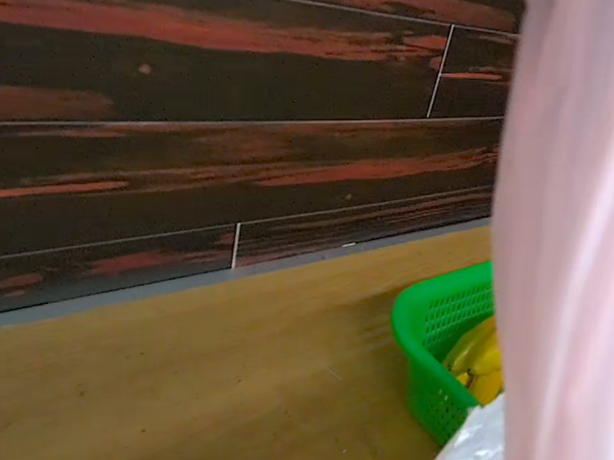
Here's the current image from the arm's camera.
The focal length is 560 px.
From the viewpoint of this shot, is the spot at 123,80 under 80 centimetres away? Yep.
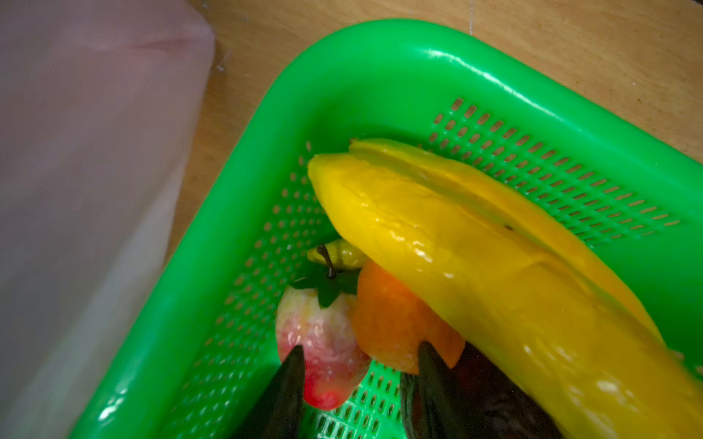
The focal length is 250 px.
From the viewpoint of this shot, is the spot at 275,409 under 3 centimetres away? Nope.
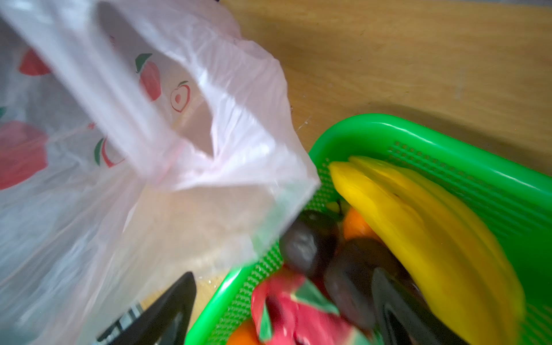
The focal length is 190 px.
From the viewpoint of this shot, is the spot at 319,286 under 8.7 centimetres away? Nope.
